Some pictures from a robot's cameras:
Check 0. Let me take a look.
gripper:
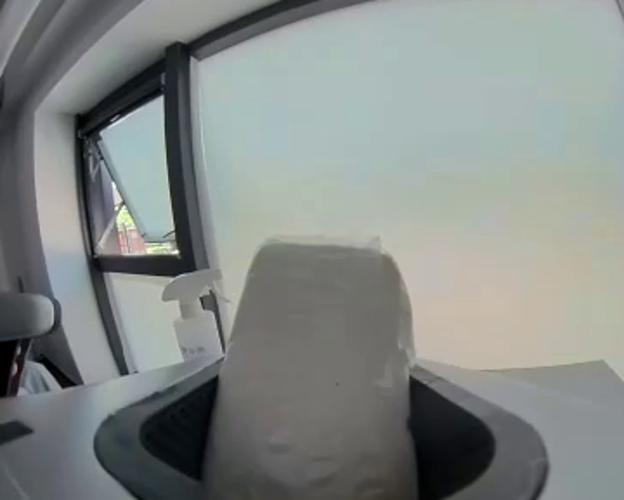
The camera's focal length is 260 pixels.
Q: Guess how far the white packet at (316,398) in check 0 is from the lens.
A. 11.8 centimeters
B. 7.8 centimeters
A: B
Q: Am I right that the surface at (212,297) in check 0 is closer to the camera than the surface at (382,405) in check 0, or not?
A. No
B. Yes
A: A
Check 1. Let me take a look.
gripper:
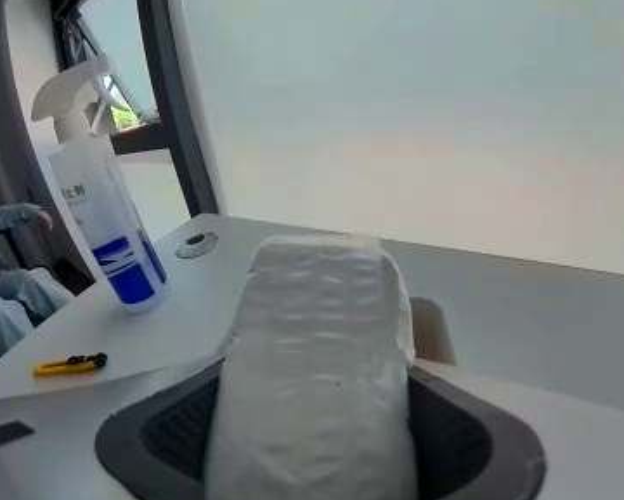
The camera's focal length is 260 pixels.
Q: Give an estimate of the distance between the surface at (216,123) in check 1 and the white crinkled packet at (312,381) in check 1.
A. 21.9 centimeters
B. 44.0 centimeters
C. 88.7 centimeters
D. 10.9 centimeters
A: C
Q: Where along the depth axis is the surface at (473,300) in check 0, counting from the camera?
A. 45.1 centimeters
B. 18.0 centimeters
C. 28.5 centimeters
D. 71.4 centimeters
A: D
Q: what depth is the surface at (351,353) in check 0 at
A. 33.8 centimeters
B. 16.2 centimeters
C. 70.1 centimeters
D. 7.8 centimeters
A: D
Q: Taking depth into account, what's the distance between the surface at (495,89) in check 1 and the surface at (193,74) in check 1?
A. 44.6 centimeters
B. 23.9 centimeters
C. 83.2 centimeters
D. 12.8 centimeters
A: C
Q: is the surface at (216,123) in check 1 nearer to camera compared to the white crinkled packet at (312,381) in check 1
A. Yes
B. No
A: B
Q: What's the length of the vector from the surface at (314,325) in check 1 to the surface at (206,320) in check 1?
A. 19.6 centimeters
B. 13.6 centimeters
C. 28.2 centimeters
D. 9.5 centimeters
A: A
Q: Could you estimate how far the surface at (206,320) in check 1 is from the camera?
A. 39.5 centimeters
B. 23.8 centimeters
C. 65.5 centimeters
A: B
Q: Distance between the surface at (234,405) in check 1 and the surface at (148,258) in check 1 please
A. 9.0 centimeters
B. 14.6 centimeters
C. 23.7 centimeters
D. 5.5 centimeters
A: C
